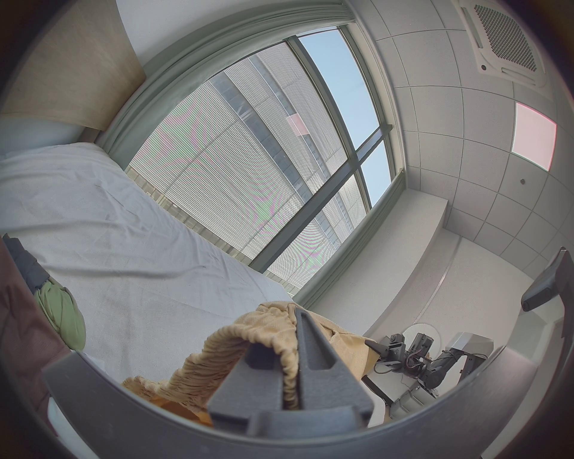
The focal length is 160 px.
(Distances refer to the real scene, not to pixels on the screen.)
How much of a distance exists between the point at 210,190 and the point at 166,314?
0.946m

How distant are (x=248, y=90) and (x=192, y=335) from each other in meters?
1.455

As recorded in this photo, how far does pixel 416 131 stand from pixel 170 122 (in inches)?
102.32

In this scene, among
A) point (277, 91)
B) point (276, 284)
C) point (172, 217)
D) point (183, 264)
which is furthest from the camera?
point (276, 284)

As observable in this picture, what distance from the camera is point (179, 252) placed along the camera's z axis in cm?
61.0

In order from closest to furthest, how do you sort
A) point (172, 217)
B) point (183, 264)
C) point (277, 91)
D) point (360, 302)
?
point (183, 264), point (172, 217), point (277, 91), point (360, 302)

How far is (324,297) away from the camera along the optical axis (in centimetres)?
204.1

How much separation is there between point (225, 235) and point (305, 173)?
954 millimetres

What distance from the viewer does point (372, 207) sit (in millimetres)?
2170

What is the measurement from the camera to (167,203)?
2.956 ft

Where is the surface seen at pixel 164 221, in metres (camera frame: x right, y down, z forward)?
(-0.653, -0.044, 0.692)

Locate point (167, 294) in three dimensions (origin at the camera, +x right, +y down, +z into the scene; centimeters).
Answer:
(-36.2, 19.6, 37.6)

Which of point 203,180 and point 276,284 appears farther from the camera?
point 276,284

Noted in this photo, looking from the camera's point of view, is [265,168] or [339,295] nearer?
[265,168]

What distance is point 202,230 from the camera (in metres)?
1.123

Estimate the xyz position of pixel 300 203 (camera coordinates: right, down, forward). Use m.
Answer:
(0.142, -0.272, 1.574)

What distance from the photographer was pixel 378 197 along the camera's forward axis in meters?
2.232

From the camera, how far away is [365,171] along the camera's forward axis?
1863mm

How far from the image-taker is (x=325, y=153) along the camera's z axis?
149.6 centimetres

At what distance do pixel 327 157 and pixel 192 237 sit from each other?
4.772 feet

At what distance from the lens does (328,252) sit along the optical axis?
2031mm

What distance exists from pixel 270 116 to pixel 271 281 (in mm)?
1470

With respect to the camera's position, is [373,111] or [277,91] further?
[373,111]
